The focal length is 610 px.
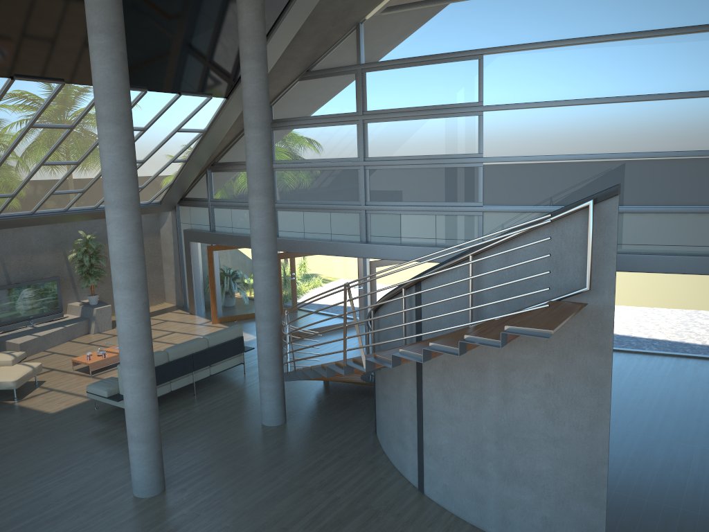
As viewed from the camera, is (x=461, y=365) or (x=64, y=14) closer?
(x=461, y=365)

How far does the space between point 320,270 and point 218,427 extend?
5466 mm

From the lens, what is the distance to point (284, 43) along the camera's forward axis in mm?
11127

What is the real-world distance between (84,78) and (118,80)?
3.50 meters

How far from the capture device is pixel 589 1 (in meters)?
9.89

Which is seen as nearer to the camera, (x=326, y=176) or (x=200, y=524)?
(x=200, y=524)

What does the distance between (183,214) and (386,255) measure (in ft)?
23.2

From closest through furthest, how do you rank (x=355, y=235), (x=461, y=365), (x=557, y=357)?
(x=557, y=357) → (x=461, y=365) → (x=355, y=235)

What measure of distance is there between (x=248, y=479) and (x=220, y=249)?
8332mm

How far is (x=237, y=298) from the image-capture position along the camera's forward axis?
51.1 ft

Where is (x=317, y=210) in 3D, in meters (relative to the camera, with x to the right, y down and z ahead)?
(-0.79, -1.18, 13.17)

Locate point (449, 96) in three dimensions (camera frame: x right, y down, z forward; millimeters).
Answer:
(1718, -3077, 11160)

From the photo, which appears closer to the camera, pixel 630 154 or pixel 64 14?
pixel 64 14

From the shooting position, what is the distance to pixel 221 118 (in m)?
12.8

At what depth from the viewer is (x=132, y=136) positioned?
6.83 metres

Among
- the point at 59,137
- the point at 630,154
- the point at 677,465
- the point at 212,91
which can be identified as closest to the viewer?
the point at 677,465

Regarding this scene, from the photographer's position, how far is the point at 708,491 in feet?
23.4

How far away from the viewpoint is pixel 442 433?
6.82 m

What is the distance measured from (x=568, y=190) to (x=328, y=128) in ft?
16.4

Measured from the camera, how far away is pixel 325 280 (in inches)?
558

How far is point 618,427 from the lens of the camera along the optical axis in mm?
8875

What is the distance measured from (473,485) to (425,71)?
300 inches

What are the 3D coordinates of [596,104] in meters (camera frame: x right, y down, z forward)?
(3.96, -2.65, 10.06)
